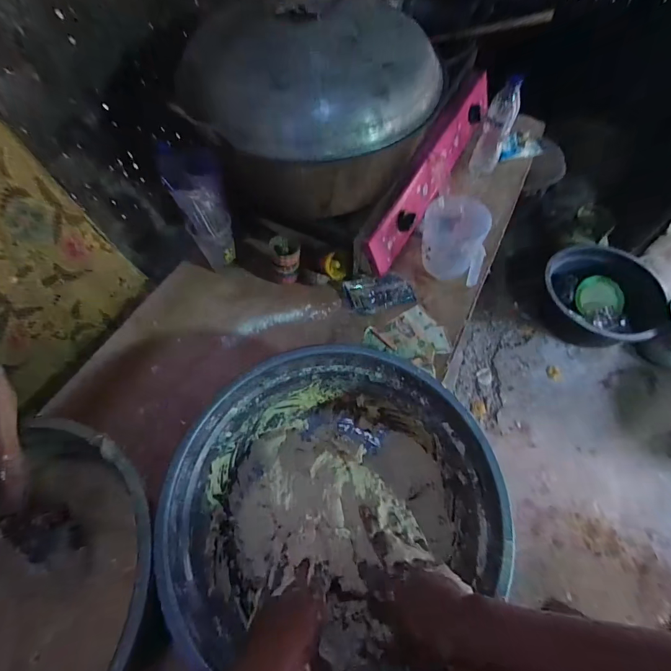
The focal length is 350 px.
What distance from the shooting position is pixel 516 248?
179.8 cm

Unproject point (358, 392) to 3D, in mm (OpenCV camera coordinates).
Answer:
(38, 97, 598)

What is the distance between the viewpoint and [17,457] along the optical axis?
0.455 meters

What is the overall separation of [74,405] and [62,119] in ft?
1.740

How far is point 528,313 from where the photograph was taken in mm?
1767

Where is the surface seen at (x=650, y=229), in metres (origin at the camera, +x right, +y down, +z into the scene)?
(1.651, -0.554, 1.848)

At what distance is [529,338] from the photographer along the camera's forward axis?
5.842ft

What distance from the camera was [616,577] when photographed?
130.6 centimetres

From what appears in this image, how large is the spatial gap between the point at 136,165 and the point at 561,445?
186.1 centimetres

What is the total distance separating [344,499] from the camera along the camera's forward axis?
0.472 meters

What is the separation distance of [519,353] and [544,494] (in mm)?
650

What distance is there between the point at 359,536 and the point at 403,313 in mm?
460

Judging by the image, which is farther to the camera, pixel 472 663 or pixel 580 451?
pixel 580 451

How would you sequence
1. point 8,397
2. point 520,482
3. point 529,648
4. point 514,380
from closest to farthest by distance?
1. point 529,648
2. point 8,397
3. point 520,482
4. point 514,380

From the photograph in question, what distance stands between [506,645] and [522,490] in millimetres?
1372

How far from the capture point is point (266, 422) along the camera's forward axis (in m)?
0.602

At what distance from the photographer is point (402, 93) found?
0.527 m

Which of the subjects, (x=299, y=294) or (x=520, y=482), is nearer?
(x=299, y=294)

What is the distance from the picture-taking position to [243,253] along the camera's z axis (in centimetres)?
88.1

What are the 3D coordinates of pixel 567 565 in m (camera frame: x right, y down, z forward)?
(0.880, 0.873, 1.341)

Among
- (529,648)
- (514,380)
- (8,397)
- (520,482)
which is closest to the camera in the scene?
(529,648)

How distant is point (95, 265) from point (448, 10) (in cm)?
225.8
